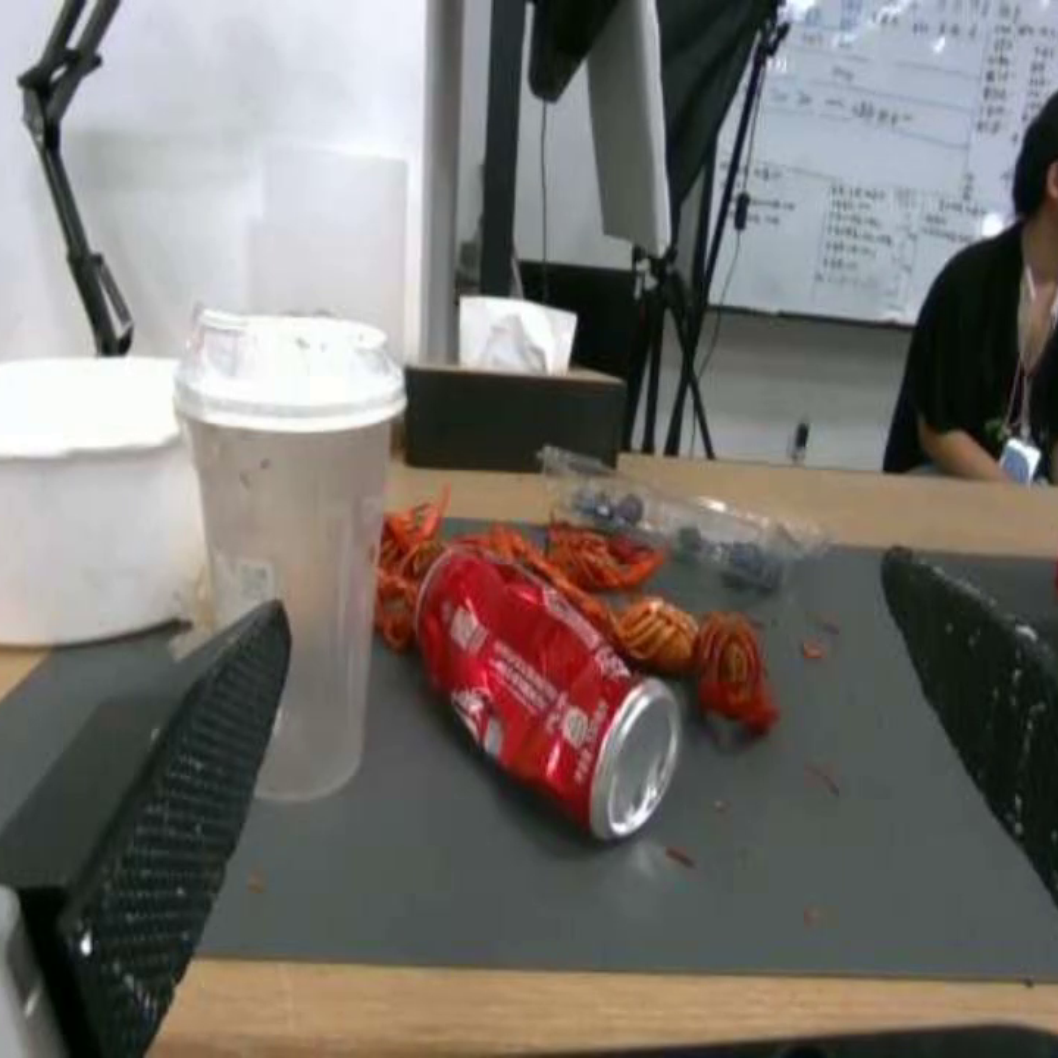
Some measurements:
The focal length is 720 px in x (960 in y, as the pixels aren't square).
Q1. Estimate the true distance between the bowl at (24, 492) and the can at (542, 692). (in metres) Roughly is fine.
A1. I'd say 0.27 metres.

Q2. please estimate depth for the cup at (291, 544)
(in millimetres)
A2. About 262 millimetres.

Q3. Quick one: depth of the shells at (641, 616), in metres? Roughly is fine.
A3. The shells at (641, 616) sits about 0.41 metres away.

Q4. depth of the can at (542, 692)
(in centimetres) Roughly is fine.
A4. The camera is 30 centimetres from the can at (542, 692).

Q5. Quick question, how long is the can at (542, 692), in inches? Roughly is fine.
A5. It measures roughly 6 inches.

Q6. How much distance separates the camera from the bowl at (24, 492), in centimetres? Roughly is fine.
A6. Around 35 centimetres.

